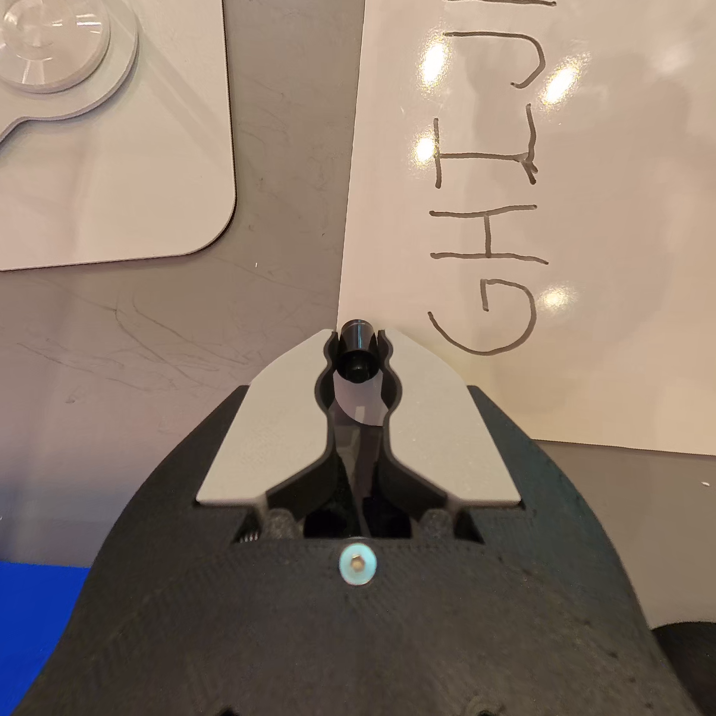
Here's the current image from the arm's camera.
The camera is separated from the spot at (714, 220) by 15.0 centimeters.
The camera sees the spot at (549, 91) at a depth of 15.5 centimeters.
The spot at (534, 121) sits 15.4 centimeters from the camera.
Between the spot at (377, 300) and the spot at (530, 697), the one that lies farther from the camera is the spot at (377, 300).
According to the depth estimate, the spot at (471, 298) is 14.8 centimeters from the camera.
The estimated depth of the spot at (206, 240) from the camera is 14.8 centimeters.
